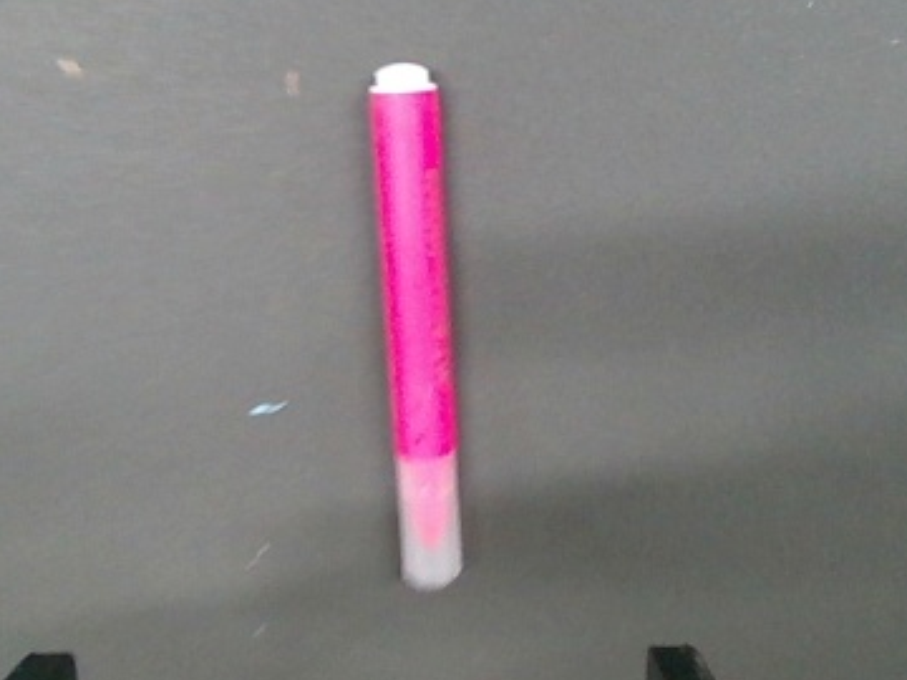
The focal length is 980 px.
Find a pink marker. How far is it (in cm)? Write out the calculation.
Pixel: (416, 323)
Endpoints: (402, 63), (435, 588)
Size in pixels = sqrt((435 - 402)^2 + (588 - 63)^2) = 526 px
Real size: about 13.9 cm
Depth = focal length * real size / size in pixels = 980 * 13.9 / 526 = 25.9 cm
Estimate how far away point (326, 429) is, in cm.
26.4
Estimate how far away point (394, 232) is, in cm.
24.4
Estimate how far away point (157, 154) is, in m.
0.247
